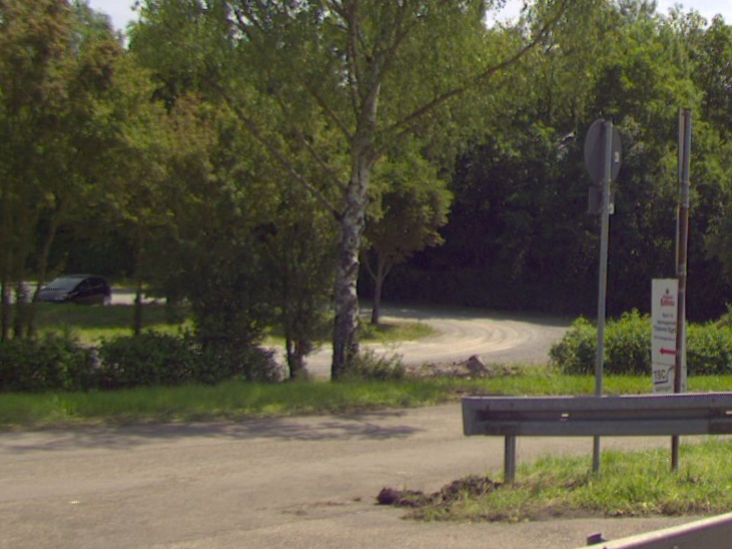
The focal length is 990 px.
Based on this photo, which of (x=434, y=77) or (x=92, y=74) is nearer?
(x=434, y=77)

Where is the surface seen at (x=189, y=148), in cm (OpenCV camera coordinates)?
(-404, -287, 2474)

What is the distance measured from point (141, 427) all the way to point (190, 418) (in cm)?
88

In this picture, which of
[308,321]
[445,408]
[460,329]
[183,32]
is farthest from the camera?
[460,329]

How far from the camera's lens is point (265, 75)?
19.3 metres

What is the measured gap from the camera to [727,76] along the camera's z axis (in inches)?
2387

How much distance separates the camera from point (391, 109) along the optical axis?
17.3 metres

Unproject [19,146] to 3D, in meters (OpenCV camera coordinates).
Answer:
(-7.33, -2.67, 23.24)

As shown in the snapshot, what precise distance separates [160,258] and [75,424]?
40.3ft

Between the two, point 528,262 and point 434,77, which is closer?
point 434,77

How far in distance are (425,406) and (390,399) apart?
56 cm

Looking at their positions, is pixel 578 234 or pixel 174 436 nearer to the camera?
pixel 174 436

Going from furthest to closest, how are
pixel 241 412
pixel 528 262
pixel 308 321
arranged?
pixel 528 262 > pixel 308 321 > pixel 241 412

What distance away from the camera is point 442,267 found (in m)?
55.7

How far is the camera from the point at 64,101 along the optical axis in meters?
26.6

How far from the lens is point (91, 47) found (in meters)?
24.5

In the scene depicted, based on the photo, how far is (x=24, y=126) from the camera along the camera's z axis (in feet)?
78.5

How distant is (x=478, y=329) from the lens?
41.6 m

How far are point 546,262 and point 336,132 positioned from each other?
33.9m

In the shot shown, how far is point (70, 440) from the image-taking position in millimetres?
12172

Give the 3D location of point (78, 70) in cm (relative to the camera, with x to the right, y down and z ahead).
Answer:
(-645, -452, 2440)

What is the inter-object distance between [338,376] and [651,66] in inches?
1393

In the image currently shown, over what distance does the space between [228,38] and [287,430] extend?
7.12 metres
